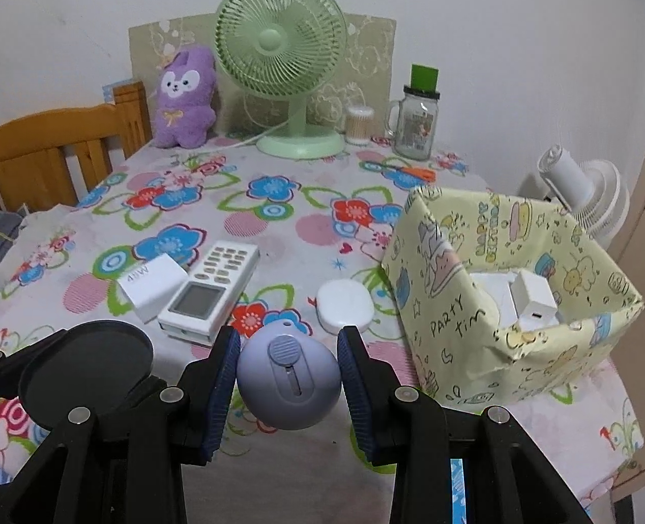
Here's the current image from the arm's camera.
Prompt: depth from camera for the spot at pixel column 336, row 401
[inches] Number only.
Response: 4.3

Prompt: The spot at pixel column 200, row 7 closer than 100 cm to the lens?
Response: yes

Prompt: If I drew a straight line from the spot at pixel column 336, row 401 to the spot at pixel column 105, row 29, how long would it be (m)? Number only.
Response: 0.844

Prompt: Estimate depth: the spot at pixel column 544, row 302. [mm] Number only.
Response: 242

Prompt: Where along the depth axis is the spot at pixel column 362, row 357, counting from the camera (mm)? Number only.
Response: 99

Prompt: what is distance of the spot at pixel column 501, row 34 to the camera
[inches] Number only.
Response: 19.8

